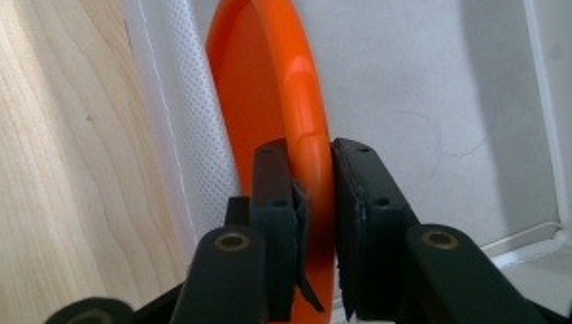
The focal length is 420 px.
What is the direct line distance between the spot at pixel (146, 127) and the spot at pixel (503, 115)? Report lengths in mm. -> 260
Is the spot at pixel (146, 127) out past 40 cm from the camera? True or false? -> false
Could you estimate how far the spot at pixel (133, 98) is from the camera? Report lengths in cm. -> 26.5
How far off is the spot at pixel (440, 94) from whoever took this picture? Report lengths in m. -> 0.306
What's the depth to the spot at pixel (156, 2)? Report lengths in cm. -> 9.1
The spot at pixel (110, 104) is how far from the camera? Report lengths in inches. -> 10.3
